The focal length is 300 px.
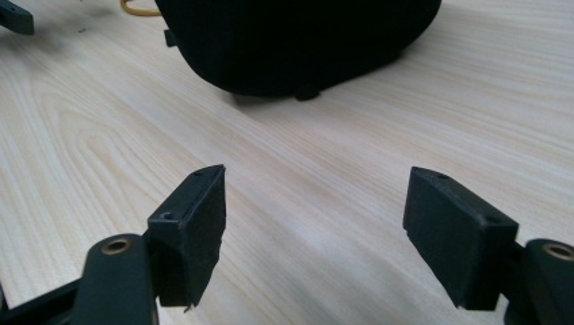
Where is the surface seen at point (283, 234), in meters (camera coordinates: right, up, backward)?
(-0.001, -0.033, -0.133)

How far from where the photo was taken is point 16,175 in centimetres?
18.9

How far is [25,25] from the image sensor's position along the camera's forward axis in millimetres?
261

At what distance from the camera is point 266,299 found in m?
0.116

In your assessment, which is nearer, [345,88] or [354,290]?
[354,290]

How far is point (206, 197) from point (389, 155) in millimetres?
106

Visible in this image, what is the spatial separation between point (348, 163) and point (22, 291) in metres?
0.166

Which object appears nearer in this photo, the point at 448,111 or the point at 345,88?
the point at 448,111

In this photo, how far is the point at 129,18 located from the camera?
33.2 cm

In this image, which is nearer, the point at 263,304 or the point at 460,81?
the point at 263,304

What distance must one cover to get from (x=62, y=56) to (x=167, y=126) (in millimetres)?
195

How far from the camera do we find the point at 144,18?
325 mm

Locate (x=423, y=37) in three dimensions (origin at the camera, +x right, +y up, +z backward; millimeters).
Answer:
(102, 94, -220)

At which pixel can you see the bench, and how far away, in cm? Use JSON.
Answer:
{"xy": [325, 183], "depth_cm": 14.8}

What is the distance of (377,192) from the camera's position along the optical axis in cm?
14.0

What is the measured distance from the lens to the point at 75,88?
249mm

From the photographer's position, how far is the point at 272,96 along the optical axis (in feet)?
0.642

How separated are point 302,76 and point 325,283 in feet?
0.417
